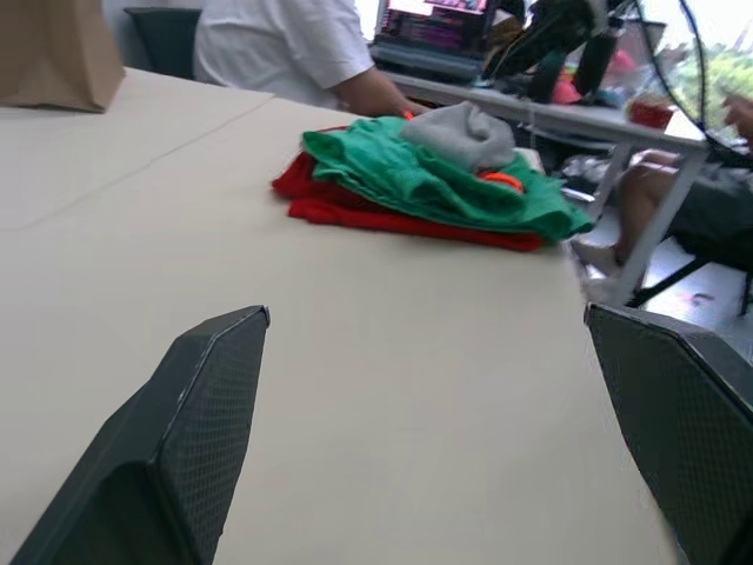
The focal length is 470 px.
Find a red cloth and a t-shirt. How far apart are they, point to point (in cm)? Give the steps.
Red cloth: pixel (320, 203), depth ≈ 38.7 cm
T-shirt: pixel (291, 50), depth ≈ 92.8 cm
Offset in the image plane ≈ 41.8 cm
Depth offset = 92.8 − 38.7 = 54.1 cm
Straight-line distance = √(offset in the image plane² + depth offset²) = √(41.8² + 54.1²) = 68.4 cm
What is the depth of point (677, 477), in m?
0.071
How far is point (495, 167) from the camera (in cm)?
47.4
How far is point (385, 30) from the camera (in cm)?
133.0
